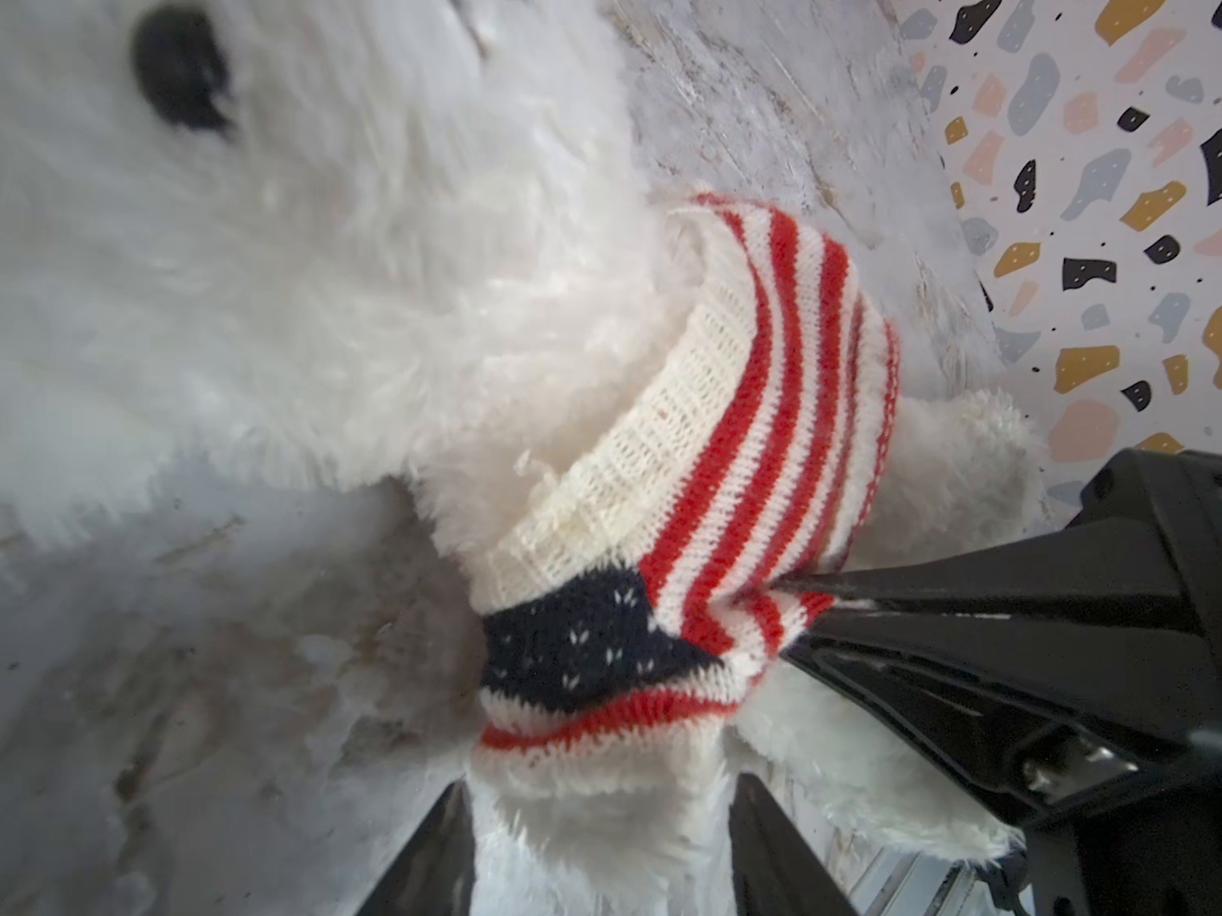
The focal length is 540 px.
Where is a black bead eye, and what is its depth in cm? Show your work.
Pixel: (175, 54)
Edges: (132, 68), (226, 66)
Size in the image = √((226 - 132)² + (68 - 66)²) = 94 px
Real size ≈ 1.1 cm
Distance = focal length × real size / size in the image = 540 × 1.1 / 94 = 6.3 cm
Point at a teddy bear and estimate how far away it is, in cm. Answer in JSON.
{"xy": [293, 242], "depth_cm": 7.3}
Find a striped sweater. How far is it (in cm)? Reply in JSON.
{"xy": [640, 623], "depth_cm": 10.7}
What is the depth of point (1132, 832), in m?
0.118
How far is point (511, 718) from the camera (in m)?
0.105
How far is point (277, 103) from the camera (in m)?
0.064
